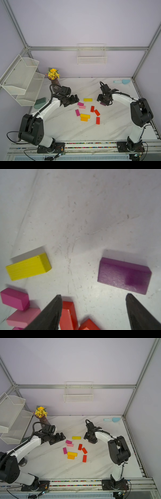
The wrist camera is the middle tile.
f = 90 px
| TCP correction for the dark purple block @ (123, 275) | 3.6 cm right and 1.1 cm up |
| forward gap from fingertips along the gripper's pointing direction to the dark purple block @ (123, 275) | 2.2 cm |
